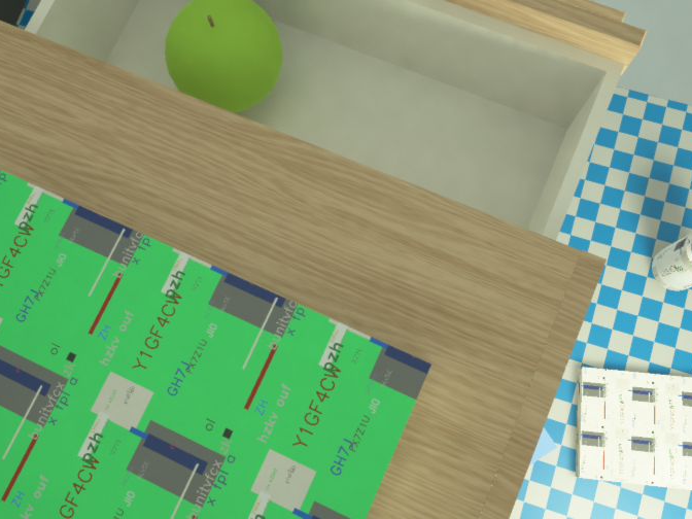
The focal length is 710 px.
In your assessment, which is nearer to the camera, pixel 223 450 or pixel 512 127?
pixel 223 450

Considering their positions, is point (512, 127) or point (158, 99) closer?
point (158, 99)

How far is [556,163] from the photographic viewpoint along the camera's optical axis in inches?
18.79

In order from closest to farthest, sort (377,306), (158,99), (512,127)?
1. (377,306)
2. (158,99)
3. (512,127)

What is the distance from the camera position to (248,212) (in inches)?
14.53

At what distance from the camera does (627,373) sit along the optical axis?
935 millimetres

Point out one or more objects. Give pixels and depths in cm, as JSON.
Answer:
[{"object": "book", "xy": [661, 430], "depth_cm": 91.8}]

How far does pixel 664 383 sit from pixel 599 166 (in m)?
0.309

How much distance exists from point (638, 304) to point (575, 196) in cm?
17.1

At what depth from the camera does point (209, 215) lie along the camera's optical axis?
1.213 feet

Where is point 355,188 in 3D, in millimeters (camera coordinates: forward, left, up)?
(370, -5, 37)

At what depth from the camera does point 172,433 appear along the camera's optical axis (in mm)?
321

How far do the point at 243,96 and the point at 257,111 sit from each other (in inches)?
1.80

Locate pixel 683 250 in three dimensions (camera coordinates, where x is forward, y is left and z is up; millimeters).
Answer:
(880, -411, 11)

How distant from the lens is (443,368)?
1.143 feet

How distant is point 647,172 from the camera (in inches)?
39.85

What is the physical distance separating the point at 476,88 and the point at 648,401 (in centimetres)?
60.4

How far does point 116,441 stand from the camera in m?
0.321
